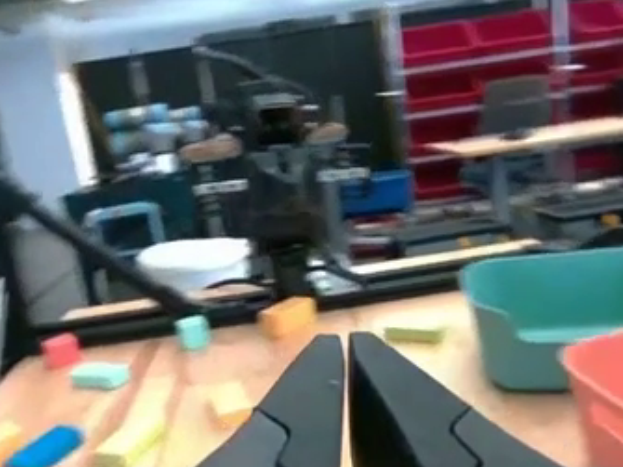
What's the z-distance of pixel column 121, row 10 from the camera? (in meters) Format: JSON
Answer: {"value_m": 4.839}
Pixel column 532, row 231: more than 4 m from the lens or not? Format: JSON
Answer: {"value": false}
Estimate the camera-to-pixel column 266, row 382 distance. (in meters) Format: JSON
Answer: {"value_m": 0.591}
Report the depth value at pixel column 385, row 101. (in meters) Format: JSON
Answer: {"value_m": 4.475}
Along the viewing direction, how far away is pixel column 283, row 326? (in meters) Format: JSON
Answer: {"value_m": 0.701}
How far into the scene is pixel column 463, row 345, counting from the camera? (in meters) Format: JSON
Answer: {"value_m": 0.615}
